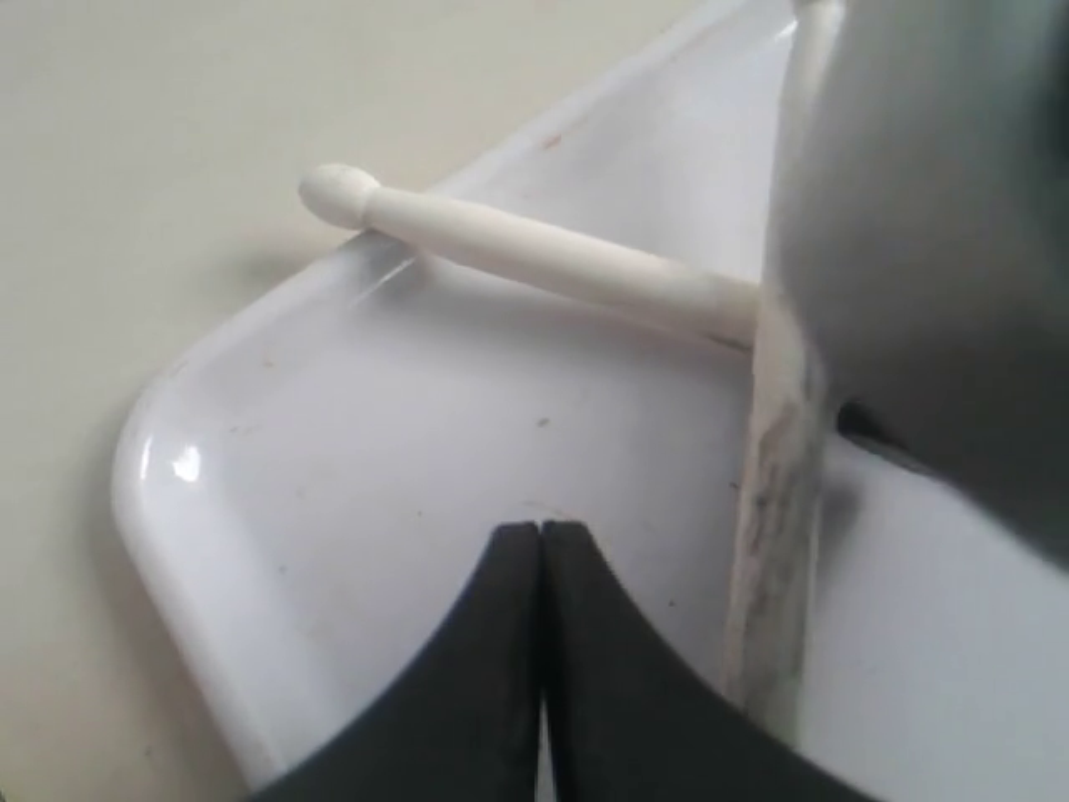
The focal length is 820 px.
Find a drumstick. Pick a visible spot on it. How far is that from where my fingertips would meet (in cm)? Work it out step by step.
Where the fingertips would meet: at (542, 582), depth ≈ 12.0 cm
Drumstick: at (655, 291), depth ≈ 17.0 cm
Ahead = object depth − fingertip depth = 17.0 − 12.0 = 5.0 cm
Right of the fingertips ≈ 2.4 cm
Down from the fingertips ≈ -4.7 cm
Total distance = √(ahead² + right² + down²) = √(5.0² + 2.4² + (-4.7)²) = 7.3 cm
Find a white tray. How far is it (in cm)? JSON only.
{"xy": [318, 475], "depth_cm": 17.4}
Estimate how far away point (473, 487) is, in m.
0.171
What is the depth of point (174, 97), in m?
0.224
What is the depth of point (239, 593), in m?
0.163
